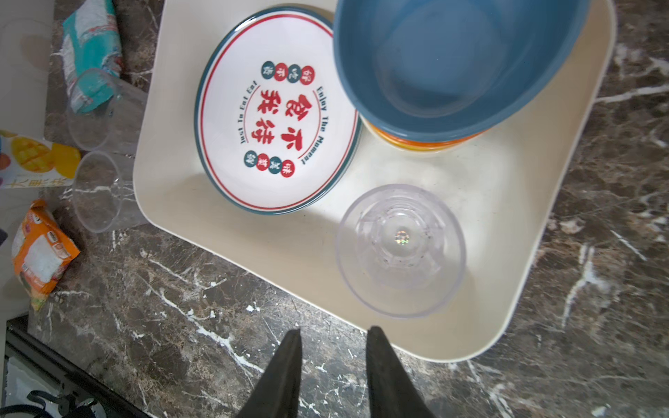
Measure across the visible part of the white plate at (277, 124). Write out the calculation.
Physical size ≈ 19.9 cm
Edge pixels: (243, 21), (301, 208)
Size in the image = √((301 - 243)² + (208 - 21)²) = 196 px
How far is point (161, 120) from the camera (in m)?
0.258
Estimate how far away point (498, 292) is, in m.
0.161
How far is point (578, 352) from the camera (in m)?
0.201
